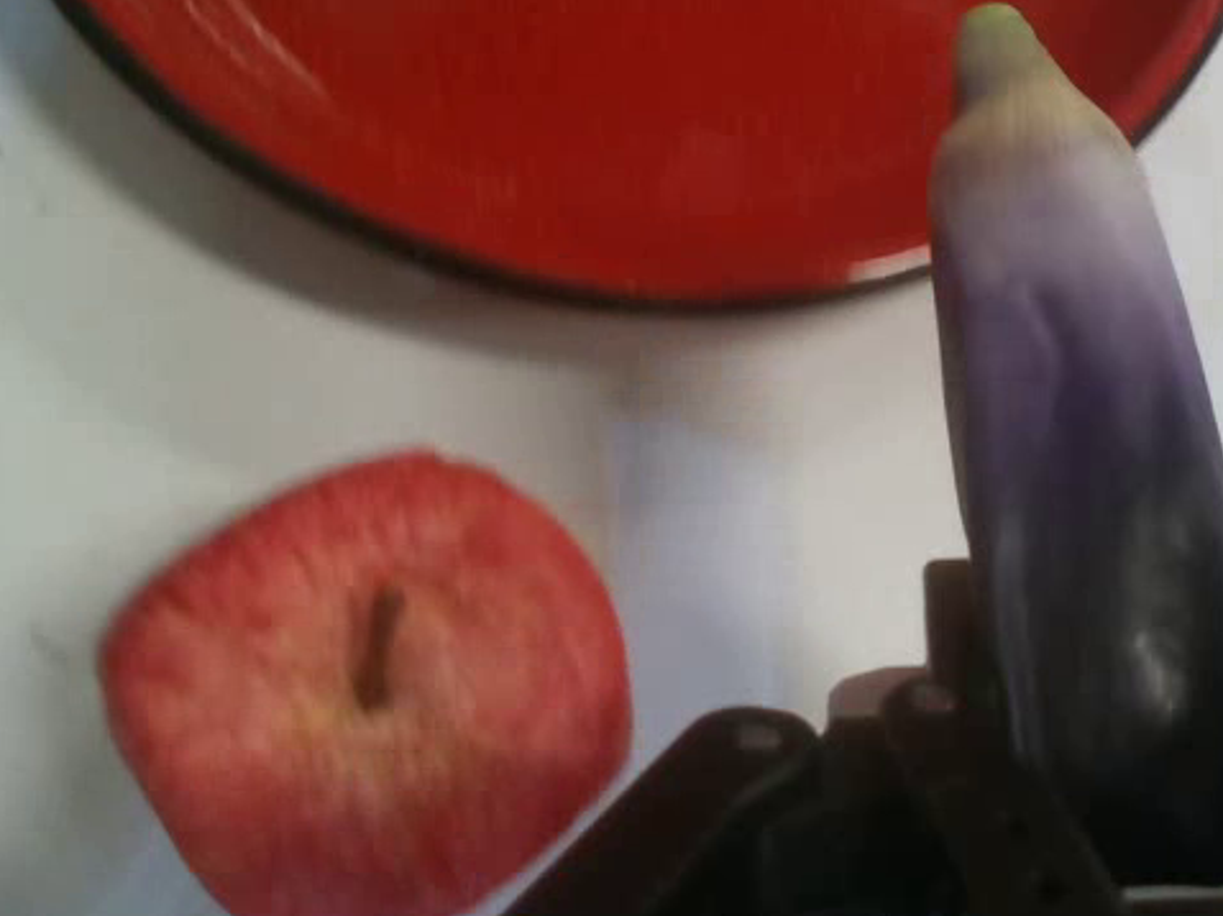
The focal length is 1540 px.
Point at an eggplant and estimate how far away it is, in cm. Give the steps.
Position in the image: (1098, 510)
Opposite edges: (957, 482), (1214, 421)
Apparent size = √((1214 - 957)² + (482 - 421)²) = 264 px
True size ≈ 2.6 cm
Distance = focal length × true size / apparent size = 1540 × 2.6 / 264 = 15.2 cm
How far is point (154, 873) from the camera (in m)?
0.251
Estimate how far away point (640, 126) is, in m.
0.296
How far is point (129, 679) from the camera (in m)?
0.202
